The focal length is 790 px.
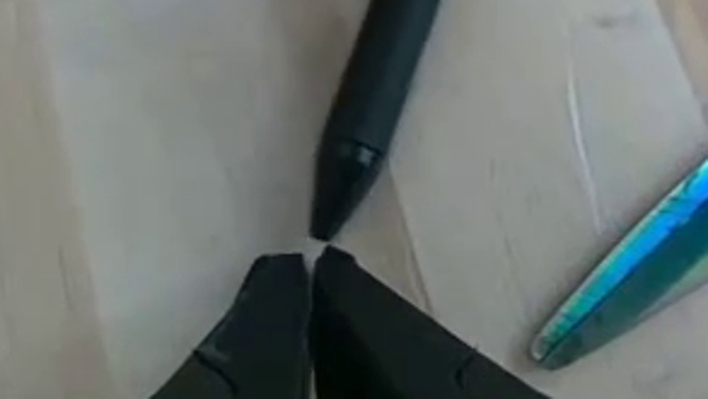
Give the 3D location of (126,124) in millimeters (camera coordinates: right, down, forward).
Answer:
(-31, -10, 103)

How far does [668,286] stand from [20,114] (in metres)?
0.085

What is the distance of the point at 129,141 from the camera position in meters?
0.103

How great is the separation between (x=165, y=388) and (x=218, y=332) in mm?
13

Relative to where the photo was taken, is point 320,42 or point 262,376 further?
point 320,42

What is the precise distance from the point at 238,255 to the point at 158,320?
1.3cm

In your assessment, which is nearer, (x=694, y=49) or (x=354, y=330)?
(x=354, y=330)

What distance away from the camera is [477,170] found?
0.103 meters

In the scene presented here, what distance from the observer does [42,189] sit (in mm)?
101

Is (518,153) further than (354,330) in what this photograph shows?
Yes

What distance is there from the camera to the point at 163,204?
0.101 m

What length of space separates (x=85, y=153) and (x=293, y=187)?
2.8 cm

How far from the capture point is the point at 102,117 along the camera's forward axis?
0.338ft

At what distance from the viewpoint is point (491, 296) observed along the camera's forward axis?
100 mm

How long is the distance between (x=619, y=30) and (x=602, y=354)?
0.041 metres

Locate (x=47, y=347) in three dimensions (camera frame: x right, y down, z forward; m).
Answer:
(-0.040, 0.019, 0.098)

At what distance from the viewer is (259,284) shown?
94 millimetres

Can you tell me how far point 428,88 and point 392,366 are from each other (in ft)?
0.140

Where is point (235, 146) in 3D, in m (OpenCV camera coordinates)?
(-0.016, -0.007, 0.103)

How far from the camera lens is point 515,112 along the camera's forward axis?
0.104 meters

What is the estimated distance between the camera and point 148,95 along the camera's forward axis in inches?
4.08
